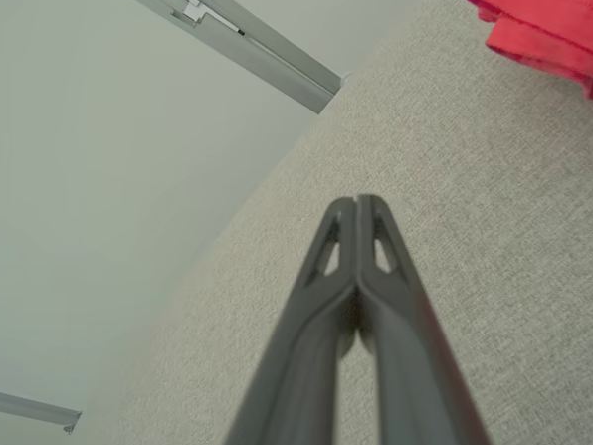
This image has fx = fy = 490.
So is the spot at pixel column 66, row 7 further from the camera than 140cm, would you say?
no

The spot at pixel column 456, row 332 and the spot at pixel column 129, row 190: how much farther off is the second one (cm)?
about 64.9cm

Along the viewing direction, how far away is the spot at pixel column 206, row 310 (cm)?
about 44.7cm

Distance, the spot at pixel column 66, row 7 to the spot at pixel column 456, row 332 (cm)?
about 67.5cm

